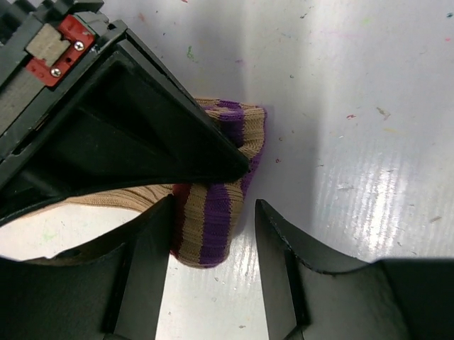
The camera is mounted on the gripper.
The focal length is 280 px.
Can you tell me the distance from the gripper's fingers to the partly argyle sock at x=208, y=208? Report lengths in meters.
about 0.011 m
